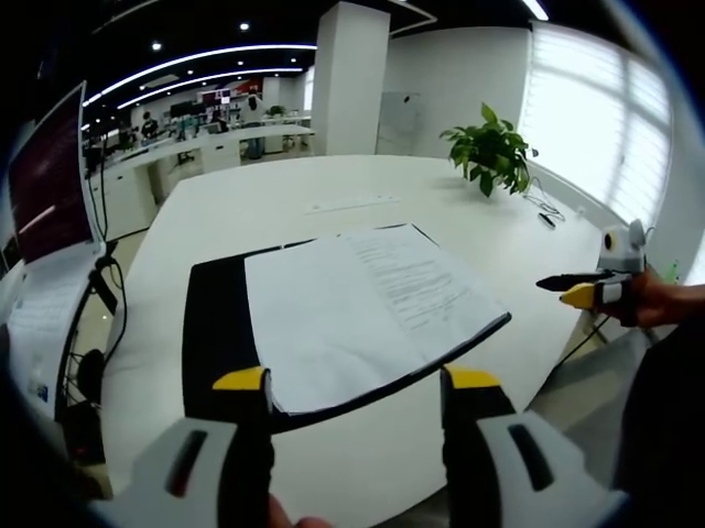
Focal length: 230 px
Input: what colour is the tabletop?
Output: the tabletop is white.
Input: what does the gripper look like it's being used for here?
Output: it seems to be handling a dark folder with papers in it on the table.
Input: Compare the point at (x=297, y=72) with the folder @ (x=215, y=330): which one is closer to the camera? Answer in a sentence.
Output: Between the point at (x=297, y=72) and the folder @ (x=215, y=330), the one more in the foreground is the folder @ (x=215, y=330).
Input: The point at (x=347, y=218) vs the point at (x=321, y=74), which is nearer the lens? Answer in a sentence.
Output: Comparing how far the point at (x=347, y=218) and the point at (x=321, y=74) are from the camera, the nearer is the point at (x=347, y=218).
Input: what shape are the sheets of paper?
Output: they're rectangular.
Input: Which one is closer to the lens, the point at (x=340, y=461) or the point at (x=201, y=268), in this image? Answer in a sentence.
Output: In this photo, of the point at (x=340, y=461) and the point at (x=201, y=268), the one closer to the camera is the point at (x=340, y=461).
